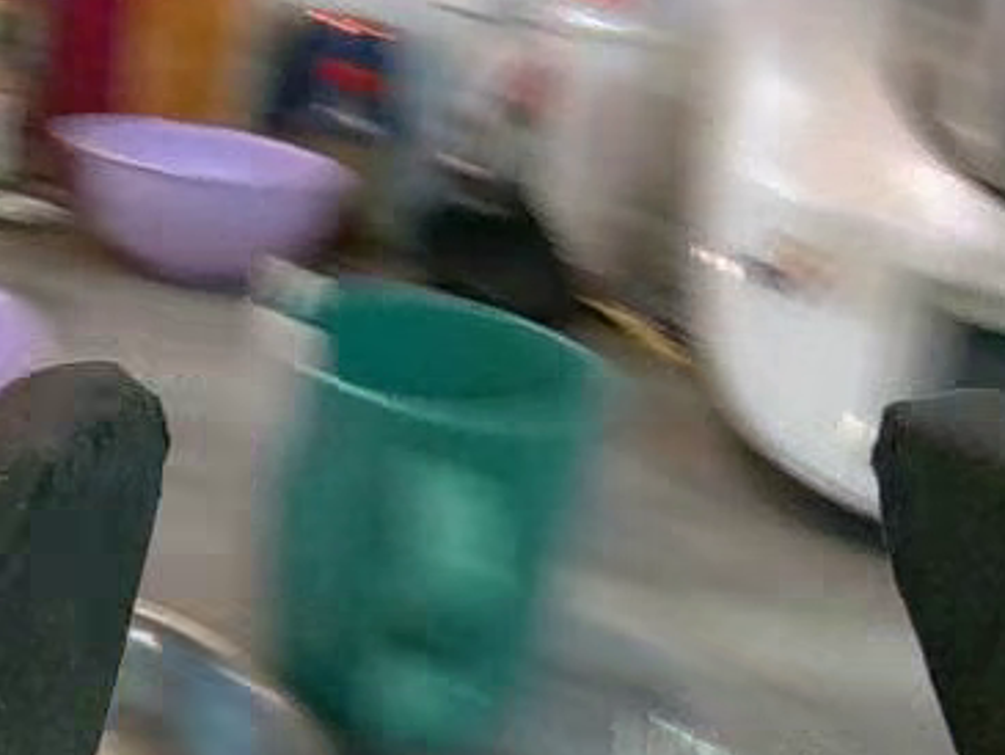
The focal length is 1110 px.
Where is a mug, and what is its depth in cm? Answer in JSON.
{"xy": [428, 505], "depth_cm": 22.8}
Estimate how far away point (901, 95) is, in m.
0.458
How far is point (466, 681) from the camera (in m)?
0.244
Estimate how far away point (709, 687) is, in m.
0.283
